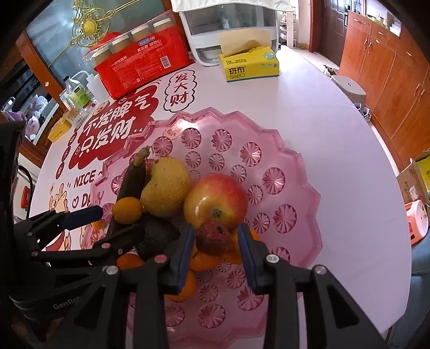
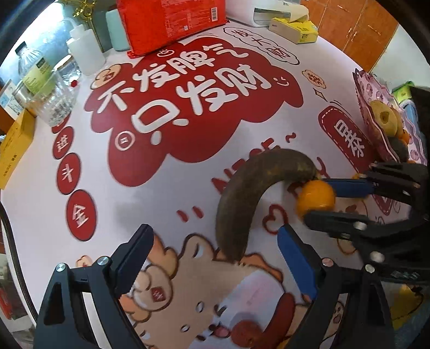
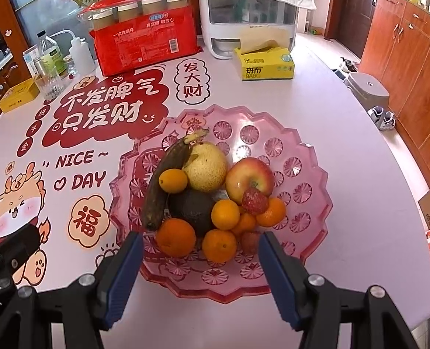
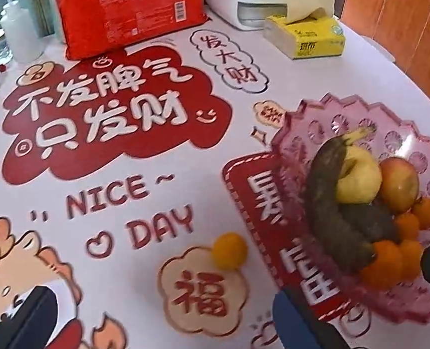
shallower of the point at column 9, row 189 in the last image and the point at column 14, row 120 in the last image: point at column 9, row 189 in the last image
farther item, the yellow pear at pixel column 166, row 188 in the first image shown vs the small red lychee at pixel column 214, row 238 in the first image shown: yellow pear
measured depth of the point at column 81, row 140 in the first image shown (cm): 38.4
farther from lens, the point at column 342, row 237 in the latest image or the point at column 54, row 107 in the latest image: point at column 54, row 107 in the latest image
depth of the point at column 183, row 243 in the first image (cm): 9.5
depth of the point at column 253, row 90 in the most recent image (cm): 46.2
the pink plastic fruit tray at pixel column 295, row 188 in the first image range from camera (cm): 14.6
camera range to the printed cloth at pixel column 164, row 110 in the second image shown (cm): 20.0
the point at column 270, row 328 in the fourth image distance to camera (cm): 25.6
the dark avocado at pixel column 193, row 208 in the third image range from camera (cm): 26.4
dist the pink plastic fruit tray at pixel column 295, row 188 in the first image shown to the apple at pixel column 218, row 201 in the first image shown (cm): 7.7
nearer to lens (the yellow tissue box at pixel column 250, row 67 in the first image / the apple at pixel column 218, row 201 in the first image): apple
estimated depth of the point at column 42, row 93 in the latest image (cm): 43.1
